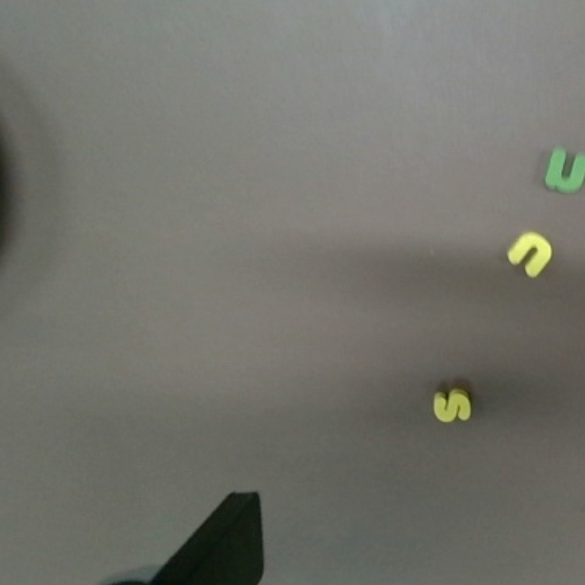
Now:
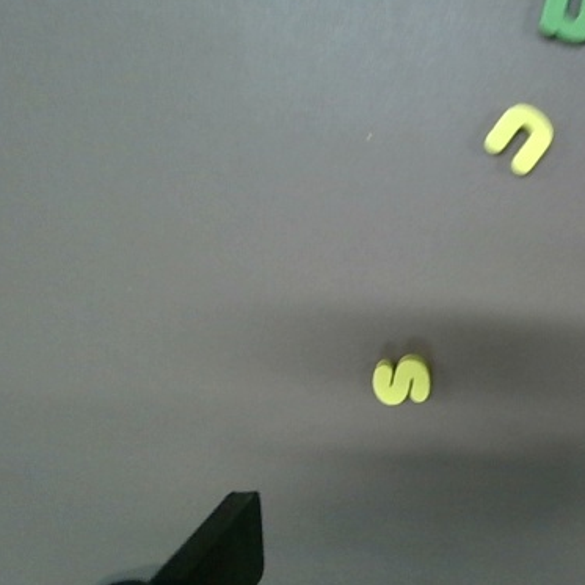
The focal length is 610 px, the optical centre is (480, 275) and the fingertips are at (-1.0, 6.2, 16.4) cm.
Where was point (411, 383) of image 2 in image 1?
[458, 408]
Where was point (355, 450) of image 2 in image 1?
[421, 451]
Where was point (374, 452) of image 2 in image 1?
[433, 452]
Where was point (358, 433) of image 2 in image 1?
[422, 442]
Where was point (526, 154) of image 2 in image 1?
[535, 263]
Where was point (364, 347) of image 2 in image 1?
[426, 384]
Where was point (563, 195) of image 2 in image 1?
[559, 288]
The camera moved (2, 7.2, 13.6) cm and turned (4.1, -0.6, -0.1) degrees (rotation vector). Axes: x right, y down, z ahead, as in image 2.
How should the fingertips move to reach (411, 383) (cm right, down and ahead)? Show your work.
Same point in image 1: (458, 408)
Lens distortion: small
With the camera's turn undone = (458, 408) rotated by (-4.1, 0.6, 0.1) degrees = (464, 454)
Shift in y = 454 - 383 = 71 px
Pixels from centre = 454 - 275 = 179 px
Depth = (focal length * move down - pixels from centre * move ahead) / shift = (610 * 7.2 - 179 * 13.6) / 71 = (4392 - 2434.4) / 71 = 1957.6 / 71 = 27.6 cm
Right of the camera = (x - centre x) * depth / focal length = (411 - 480) * 27.6 / 610 = -3.1 cm
Down from the camera = (y - centre y) * depth / focal length = (383 - 275) * 27.6 / 610 = 4.9 cm
Offset = (right, down, depth) - fingertips = (-3.1, 4.9, 27.6) - (-1.0, 6.2, 16.4) = (-2.1, -1.3, 11.2) cm
Is that point where the fingertips would close? no
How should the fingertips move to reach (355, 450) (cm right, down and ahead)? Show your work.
Same point in image 1: (421, 451)
Lens distortion: small
With the camera's turn undone = (421, 451) rotated by (-4.1, 0.6, 0.1) degrees = (426, 499)
Shift in x = 426 - 355 = 71 px
Pixels from centre = 426 - 480 = -54 px
Depth = (focal length * move right - pixels from centre * move ahead) / shift = (610 * 2 - (-54) * 13.6) / 71 = (1220 - (-734.4)) / 71 = 1954.4 / 71 = 27.5 cm
Right of the camera = (x - centre x) * depth / focal length = (355 - 480) * 27.5 / 610 = -5.6 cm
Down from the camera = (y - centre y) * depth / focal length = (450 - 275) * 27.5 / 610 = 7.9 cm
Offset = (right, down, depth) - fingertips = (-5.6, 7.9, 27.5) - (-1.0, 6.2, 16.4) = (-4.6, 1.7, 11.1) cm
Is that point where the fingertips would close? no
